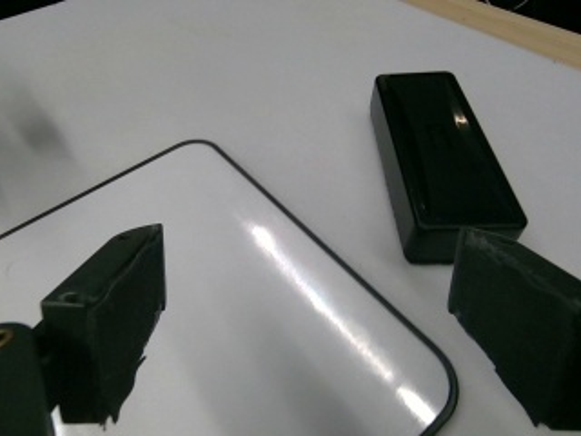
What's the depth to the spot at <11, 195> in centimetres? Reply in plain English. The distance between the lens and the spot at <11, 195> is 23.1 cm.
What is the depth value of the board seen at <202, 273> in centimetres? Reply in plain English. The board seen at <202, 273> appears at a camera distance of 19.0 cm.
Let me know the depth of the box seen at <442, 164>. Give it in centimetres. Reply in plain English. The distance between the lens and the box seen at <442, 164> is 19.9 cm.
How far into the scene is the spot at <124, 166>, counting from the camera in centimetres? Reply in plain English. Looking through the camera, the spot at <124, 166> is about 24.4 cm away.
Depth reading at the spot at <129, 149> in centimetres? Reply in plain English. The spot at <129, 149> sits 25.4 cm from the camera.
